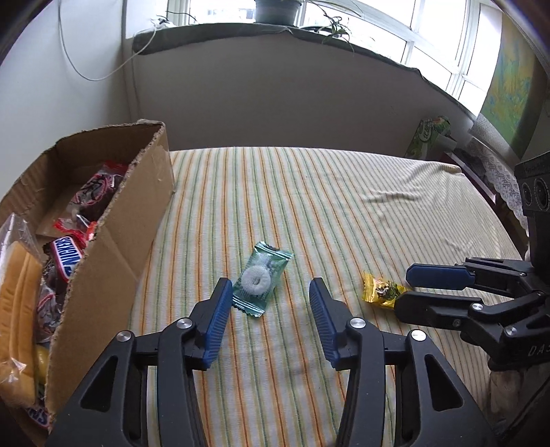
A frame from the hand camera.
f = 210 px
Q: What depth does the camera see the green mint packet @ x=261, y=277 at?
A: approximately 11 centimetres
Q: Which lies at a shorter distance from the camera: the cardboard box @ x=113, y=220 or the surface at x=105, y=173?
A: the cardboard box @ x=113, y=220
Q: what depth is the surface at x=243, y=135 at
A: approximately 59 centimetres
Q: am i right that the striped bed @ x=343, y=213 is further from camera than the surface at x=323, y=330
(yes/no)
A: yes
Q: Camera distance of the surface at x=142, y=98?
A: approximately 41 centimetres
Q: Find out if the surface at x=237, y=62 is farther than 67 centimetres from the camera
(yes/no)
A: no
